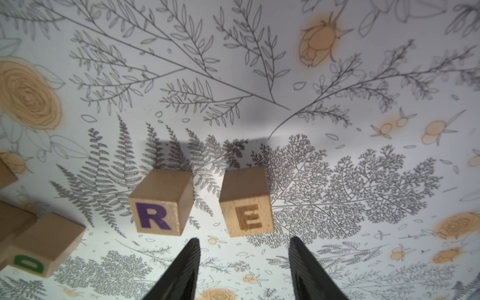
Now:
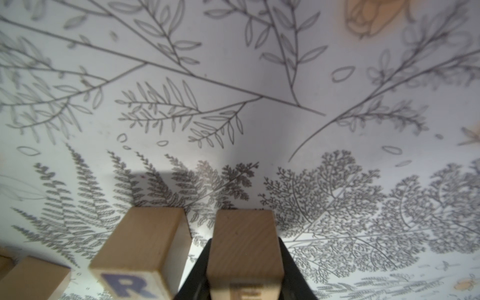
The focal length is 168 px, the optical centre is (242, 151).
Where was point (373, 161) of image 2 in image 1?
[321, 143]
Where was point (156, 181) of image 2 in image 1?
[175, 149]
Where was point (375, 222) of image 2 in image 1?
[327, 192]
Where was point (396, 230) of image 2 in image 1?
[342, 200]
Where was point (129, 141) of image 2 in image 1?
[163, 116]
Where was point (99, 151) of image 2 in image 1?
[140, 122]
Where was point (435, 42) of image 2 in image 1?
[347, 73]
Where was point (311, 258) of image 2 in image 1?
[283, 223]
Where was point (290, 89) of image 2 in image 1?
[269, 92]
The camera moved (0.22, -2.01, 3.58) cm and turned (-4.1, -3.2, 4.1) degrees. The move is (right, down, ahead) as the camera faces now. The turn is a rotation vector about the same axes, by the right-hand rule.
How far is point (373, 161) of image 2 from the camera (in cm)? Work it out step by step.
Same point in image 1: (321, 143)
Lens distortion: small
Without the rotation = (321, 143) rotated by (4.1, 3.2, -4.1) degrees = (332, 124)
Parallax in x = 332 − 373 = -41 px
Pixels from centre = 332 − 242 = 90 px
Depth = (focal length × move right − pixels from centre × move ahead) ÷ parallax = (168 × 0.22 − 90 × 3.58) ÷ (-41) = (36.96 − 322.2) ÷ (-41) = -285.24 ÷ (-41) = 7.0 cm
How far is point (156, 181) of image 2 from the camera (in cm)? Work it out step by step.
Same point in image 1: (175, 149)
Lens distortion: small
Without the rotation = (175, 149) rotated by (4.1, 3.2, -4.1) degrees = (185, 142)
Parallax in y = 142 − 181 = -39 px
Pixels from centre = 142 − 151 = -9 px
Depth = (focal length × move down − pixels from centre × move ahead) ÷ parallax = (168 × (-2.01) − (-9) × 3.58) ÷ (-39) = (-337.68 − (-32.22)) ÷ (-39) = -305.46 ÷ (-39) = 7.8 cm
